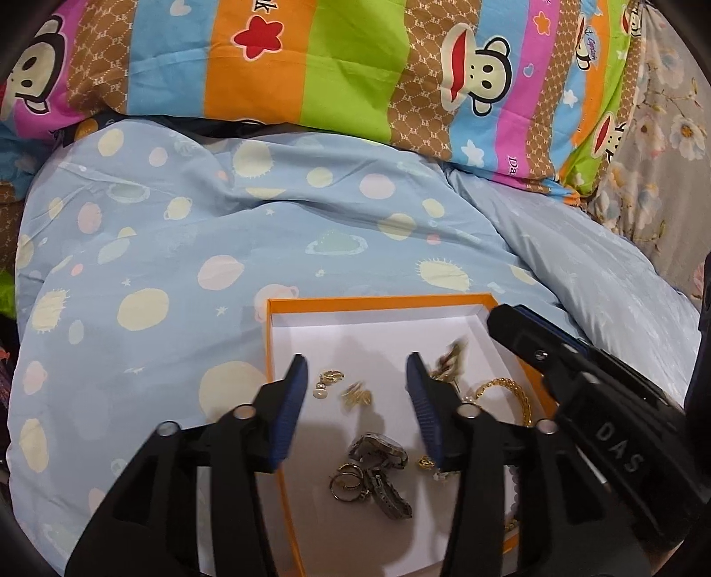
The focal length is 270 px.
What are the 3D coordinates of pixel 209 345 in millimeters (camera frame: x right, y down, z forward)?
(-106, 41, 176)

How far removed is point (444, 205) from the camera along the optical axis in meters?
0.372

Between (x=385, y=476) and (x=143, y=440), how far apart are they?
0.503ft

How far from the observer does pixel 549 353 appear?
8.8cm

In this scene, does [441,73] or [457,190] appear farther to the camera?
[457,190]

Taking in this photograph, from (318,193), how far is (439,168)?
0.959 feet

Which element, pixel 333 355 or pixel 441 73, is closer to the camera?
pixel 333 355

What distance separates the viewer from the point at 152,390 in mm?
138

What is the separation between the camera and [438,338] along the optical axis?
0.749 feet

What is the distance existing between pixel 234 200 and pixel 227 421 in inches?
10.37

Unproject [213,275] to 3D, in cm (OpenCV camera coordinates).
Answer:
(-12.8, -1.2, 22.4)

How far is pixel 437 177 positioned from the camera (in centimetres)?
40.9

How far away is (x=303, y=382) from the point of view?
0.362ft

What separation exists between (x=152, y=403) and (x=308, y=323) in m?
0.133

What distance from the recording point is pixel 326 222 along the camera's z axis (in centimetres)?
30.2

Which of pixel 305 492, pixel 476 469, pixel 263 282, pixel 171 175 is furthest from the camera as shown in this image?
pixel 171 175

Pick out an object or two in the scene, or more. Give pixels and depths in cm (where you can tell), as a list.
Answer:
- orange box (270,350): 17.0 cm
- striped monkey-print pillow (355,66): 30.1 cm
- silver watch (382,452): 13.9 cm
- floral cloth (666,133)

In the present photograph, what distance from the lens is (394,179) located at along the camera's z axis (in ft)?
1.171
